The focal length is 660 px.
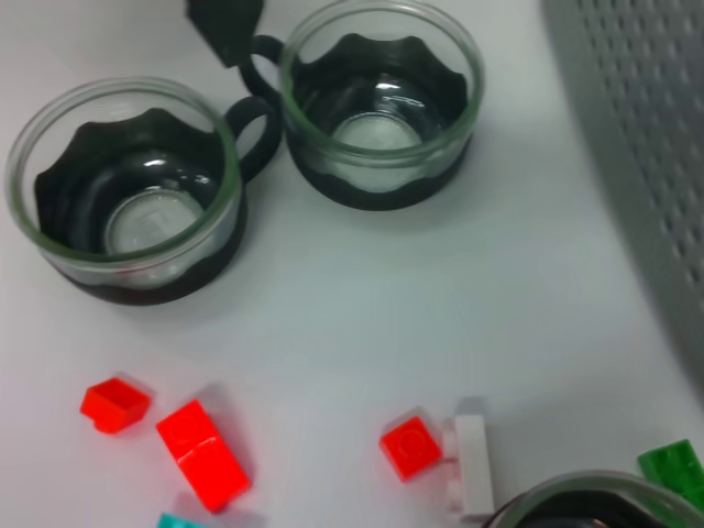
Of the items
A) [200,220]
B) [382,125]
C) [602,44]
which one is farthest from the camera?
[382,125]

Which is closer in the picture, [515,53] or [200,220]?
[200,220]

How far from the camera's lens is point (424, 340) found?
0.254 m

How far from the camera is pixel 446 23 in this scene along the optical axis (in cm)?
26.8

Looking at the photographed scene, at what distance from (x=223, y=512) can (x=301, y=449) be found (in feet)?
0.107

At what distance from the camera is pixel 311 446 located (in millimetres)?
236

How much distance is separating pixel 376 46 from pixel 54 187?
13.9 centimetres

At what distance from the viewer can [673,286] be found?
240 millimetres

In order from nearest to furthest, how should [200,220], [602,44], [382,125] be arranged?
[200,220] → [602,44] → [382,125]

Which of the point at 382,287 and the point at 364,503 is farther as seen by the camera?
the point at 382,287

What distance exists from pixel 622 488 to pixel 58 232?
208mm

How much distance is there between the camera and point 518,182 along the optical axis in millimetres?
285

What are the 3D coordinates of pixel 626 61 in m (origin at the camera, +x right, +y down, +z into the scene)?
(0.096, -0.074, 0.242)

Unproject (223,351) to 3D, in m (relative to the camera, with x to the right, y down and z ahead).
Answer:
(-0.051, 0.032, 0.251)

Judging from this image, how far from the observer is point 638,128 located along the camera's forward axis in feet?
0.793

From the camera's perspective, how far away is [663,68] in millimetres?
223

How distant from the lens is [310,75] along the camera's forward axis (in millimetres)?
276

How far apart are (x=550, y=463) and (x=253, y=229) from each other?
14.4cm

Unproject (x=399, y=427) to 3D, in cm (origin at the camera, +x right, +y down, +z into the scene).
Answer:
(1.5, 5.7, 23.5)

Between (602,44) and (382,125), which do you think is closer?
(602,44)

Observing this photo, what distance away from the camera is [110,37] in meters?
0.316

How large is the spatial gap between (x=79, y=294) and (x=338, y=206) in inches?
4.24

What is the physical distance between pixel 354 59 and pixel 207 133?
0.075 m
